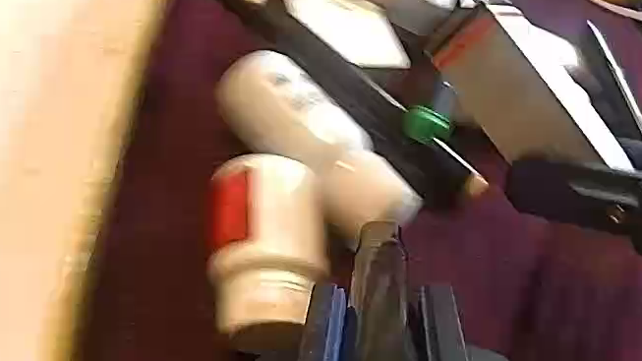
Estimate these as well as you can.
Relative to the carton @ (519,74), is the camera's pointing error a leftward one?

Yes.

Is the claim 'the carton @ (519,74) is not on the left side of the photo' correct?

Yes.

